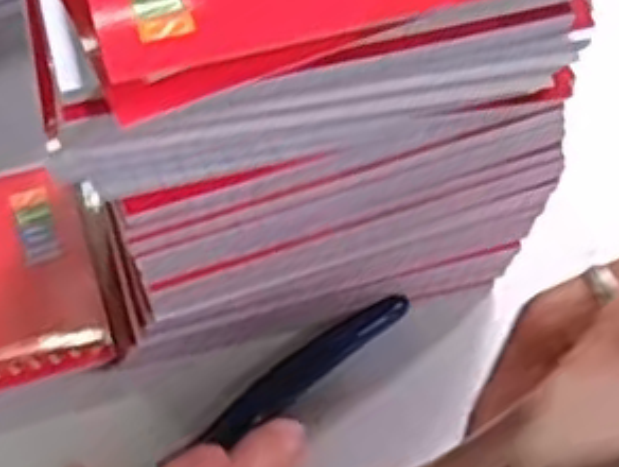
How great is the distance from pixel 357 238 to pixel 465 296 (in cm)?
6.7

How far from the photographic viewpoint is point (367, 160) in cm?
32.8

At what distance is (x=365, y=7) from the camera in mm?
289

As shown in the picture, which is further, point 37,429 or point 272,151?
point 37,429

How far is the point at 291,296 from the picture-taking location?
371 mm

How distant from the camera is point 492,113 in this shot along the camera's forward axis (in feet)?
1.07

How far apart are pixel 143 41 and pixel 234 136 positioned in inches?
1.56

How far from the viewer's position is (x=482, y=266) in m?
0.39

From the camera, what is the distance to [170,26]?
0.926 ft

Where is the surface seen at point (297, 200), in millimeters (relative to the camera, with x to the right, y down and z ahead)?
(-3, -9, 332)

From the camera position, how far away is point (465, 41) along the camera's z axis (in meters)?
0.30

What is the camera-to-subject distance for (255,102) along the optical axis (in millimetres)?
304

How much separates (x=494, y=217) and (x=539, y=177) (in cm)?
2.0

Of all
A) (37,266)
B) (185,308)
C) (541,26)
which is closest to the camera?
(541,26)

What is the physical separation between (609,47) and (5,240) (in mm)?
243

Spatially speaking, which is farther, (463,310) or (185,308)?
(463,310)

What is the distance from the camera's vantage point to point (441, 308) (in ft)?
1.34

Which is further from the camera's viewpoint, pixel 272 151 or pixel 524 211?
pixel 524 211

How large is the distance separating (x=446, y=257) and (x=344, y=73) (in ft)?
0.32

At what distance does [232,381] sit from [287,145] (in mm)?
108

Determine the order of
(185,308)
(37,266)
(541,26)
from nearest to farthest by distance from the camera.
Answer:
(541,26)
(185,308)
(37,266)

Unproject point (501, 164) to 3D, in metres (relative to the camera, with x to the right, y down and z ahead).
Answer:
(0.057, -0.020, 0.353)

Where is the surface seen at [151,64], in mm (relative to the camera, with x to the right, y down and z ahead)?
(-37, -39, 279)
